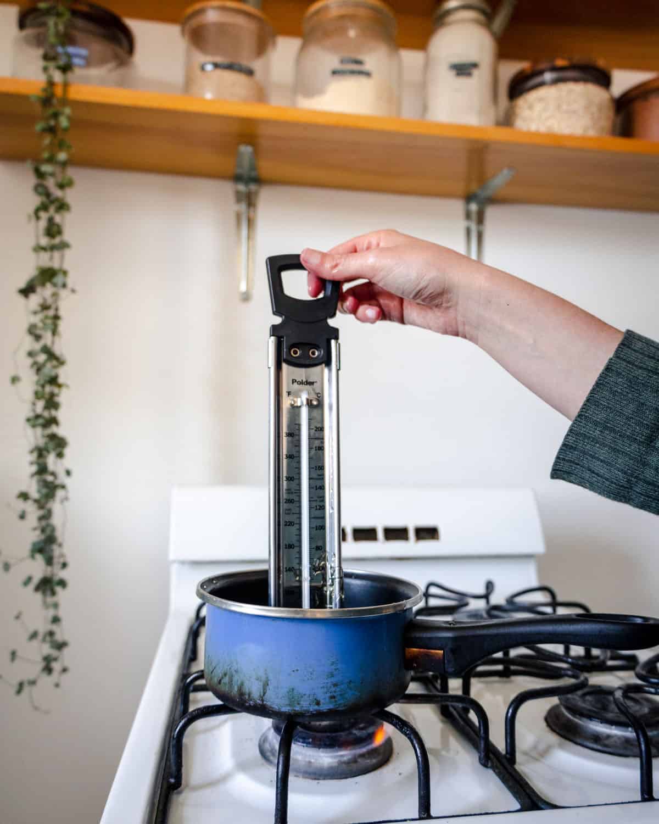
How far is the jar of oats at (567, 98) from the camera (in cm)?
115.0
